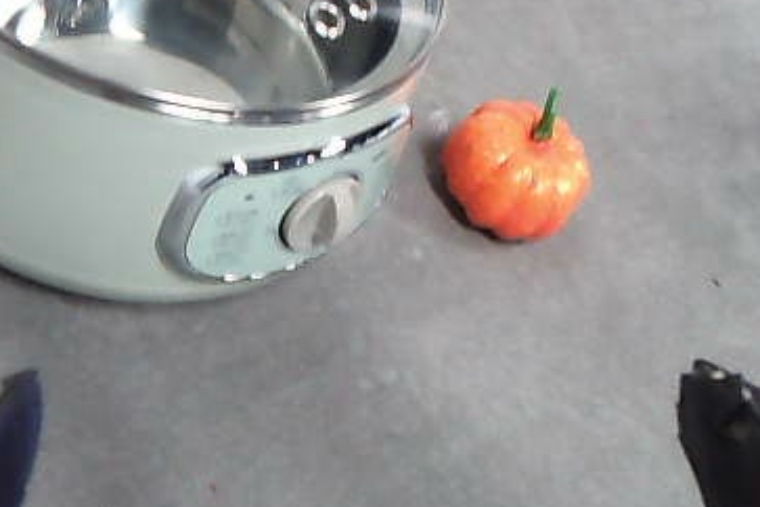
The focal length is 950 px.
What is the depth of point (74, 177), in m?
0.35
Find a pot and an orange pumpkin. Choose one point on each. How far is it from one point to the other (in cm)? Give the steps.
Pot: pixel (137, 45), depth ≈ 53.2 cm
Orange pumpkin: pixel (513, 162), depth ≈ 52.3 cm
Offset across the image ≈ 21.9 cm
Depth offset = 53.2 - 52.3 = 0.9 cm
Straight-line distance = √(offset across the image² + depth offset²) = √(21.9² + 0.9²) = 21.9 cm
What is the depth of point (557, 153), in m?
0.54
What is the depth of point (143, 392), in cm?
41.6
